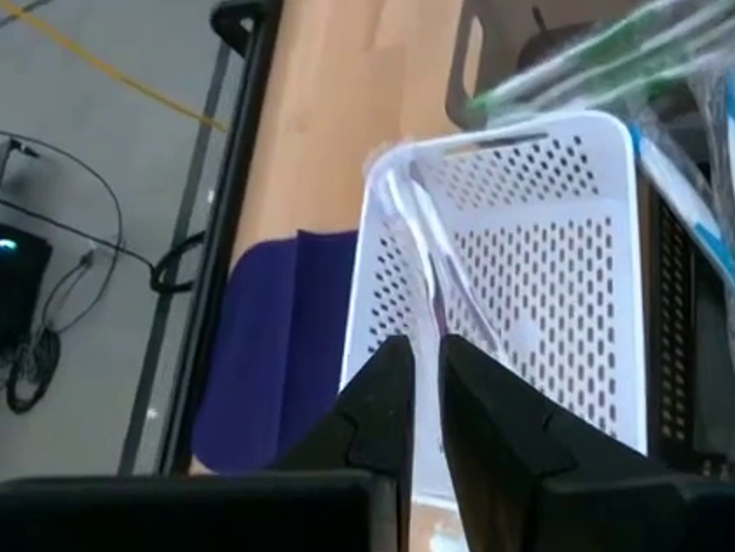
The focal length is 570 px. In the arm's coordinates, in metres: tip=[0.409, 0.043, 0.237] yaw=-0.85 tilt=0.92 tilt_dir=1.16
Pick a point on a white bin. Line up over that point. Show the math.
White bin: pixel (536, 268)
Spot straight below the gripper: (607, 465)
Gap right in the image ≈ -0.020 m
Gap up in the image ≈ 0.118 m
Image right, in the arm's axes = (cos(yaw), sin(yaw)) = (cos(-0.85), sin(-0.85)) = (0.660, -0.751)
Image up, in the arm's axes = (-sin(yaw), cos(yaw)) = (0.751, 0.660)
Move = gap right · image right + gap up · image up = -0.020 · (0.660, -0.751) + 0.118 · (0.751, 0.660) = (0.075, 0.093) m
Target = tip + move = (0.409, 0.043) + (0.075, 0.093) = (0.484, 0.136) m
Length of the move = √(0.075² + 0.093²) = 0.119 m
Lined up to begin with (within 0.02 m)? 0.119 ≥ 0.02, so no
